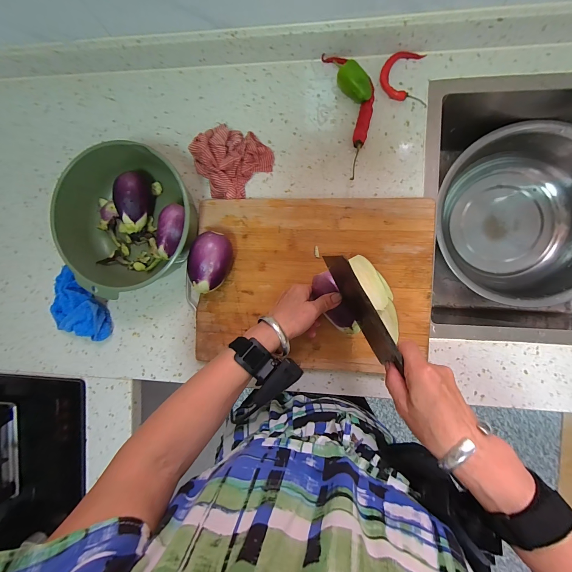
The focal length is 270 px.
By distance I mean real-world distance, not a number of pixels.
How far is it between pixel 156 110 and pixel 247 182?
21.9cm

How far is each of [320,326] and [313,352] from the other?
0.047 m

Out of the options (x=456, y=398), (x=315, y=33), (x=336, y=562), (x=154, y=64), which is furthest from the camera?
(x=154, y=64)

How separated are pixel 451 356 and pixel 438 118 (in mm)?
398

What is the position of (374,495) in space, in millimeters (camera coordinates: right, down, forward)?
(84, 199, 261)

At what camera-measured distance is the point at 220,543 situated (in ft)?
0.635

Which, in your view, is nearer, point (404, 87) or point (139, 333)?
point (404, 87)

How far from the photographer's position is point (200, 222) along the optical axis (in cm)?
48.4

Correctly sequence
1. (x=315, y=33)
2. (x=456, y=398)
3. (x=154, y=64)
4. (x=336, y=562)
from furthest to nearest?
(x=154, y=64)
(x=315, y=33)
(x=456, y=398)
(x=336, y=562)

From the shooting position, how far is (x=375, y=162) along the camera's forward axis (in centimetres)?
46.5

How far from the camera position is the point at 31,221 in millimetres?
546

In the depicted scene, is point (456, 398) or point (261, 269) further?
point (261, 269)

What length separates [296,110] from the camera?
0.477 metres

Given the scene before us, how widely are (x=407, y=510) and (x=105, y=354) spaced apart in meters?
0.551

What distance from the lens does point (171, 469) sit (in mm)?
283

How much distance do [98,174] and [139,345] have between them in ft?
1.043

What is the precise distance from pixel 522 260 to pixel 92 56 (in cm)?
94.2

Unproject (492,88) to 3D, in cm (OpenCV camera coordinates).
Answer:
(33.8, -32.3, 44.8)

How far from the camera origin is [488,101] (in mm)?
621

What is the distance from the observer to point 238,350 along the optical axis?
33.9 centimetres

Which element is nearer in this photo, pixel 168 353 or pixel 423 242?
pixel 423 242

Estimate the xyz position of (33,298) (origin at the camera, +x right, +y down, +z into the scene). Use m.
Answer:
(-0.509, 0.025, 0.551)

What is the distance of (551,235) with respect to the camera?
593 mm
